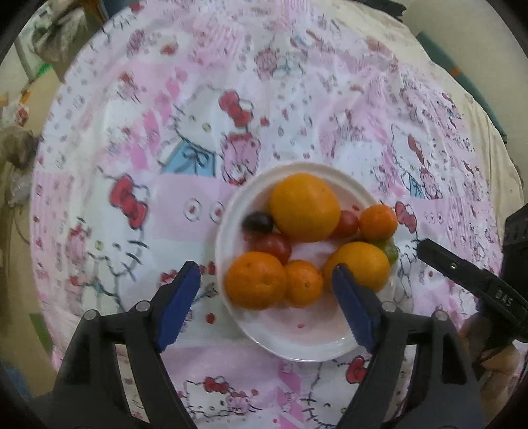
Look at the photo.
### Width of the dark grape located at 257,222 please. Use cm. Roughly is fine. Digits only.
2

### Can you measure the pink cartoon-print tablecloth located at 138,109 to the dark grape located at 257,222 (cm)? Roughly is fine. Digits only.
18

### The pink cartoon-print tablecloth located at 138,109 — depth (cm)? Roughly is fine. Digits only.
17

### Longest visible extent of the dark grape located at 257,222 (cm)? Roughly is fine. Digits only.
3

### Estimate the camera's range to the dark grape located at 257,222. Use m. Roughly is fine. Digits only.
0.17

